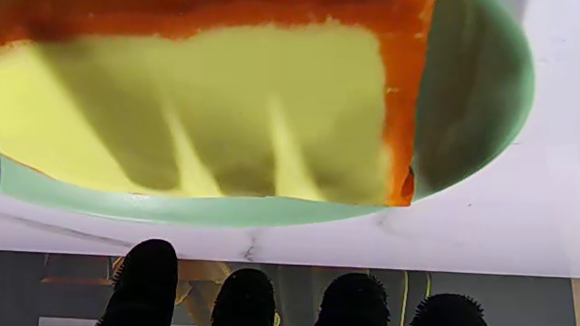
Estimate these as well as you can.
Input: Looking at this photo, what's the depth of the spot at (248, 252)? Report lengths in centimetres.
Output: 38.0 centimetres
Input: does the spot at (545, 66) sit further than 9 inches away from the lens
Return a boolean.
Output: false
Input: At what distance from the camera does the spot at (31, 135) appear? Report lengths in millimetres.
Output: 138 millimetres
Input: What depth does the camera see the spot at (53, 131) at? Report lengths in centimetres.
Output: 13.4 centimetres
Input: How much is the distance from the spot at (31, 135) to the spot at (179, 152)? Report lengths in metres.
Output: 0.045 metres
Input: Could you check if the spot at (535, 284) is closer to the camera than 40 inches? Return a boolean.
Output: true
